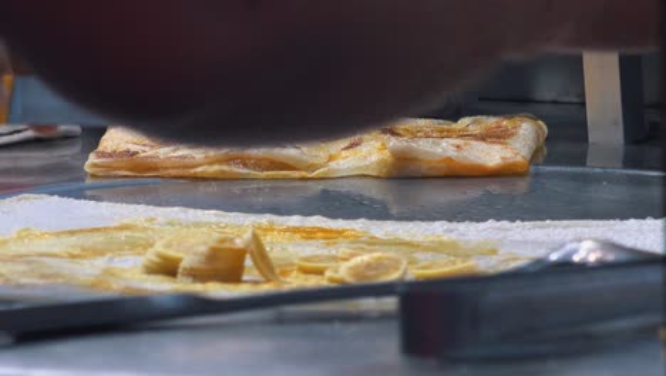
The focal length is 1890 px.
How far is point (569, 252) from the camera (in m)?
0.441
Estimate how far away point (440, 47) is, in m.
0.355
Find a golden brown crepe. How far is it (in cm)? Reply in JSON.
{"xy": [337, 154], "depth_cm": 75.8}
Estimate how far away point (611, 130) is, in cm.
94.3
